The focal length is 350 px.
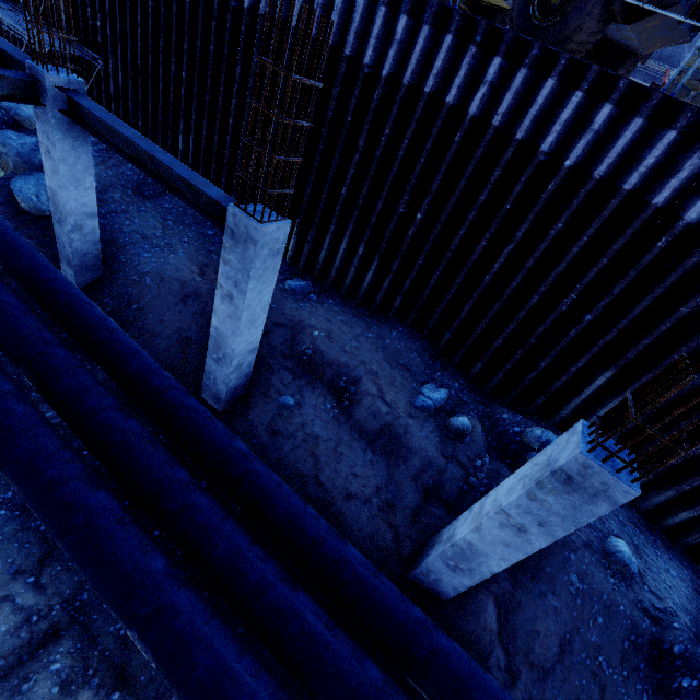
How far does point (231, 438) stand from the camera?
535 cm

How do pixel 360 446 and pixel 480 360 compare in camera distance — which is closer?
pixel 360 446

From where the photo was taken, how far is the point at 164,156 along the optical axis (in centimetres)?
538

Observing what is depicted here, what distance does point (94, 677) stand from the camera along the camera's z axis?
14.1 ft

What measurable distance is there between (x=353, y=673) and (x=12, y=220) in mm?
12366

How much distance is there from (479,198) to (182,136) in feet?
30.3

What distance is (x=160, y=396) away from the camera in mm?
5434

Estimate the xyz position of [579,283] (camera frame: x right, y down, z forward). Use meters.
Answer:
(4.36, -1.26, 6.66)

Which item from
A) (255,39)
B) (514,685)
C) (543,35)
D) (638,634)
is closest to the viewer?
(514,685)

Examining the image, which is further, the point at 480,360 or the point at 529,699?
the point at 480,360

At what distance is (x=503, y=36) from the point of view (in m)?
5.91

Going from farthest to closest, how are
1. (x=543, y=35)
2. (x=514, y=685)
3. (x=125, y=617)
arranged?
(x=543, y=35), (x=514, y=685), (x=125, y=617)

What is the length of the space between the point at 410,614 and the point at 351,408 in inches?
141

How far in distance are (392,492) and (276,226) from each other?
498cm

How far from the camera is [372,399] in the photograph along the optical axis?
711 cm

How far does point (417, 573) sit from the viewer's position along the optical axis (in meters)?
5.52

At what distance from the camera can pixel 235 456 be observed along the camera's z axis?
16.8 feet

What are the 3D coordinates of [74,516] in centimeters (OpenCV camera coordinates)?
(-311, 188, 395)

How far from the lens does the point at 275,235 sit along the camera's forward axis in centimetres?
486

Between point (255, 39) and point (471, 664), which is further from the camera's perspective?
point (255, 39)

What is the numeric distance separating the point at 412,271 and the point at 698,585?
341 inches

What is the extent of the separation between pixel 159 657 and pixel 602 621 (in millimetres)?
6580

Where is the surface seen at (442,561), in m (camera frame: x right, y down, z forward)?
(1.35, 3.08, 5.09)
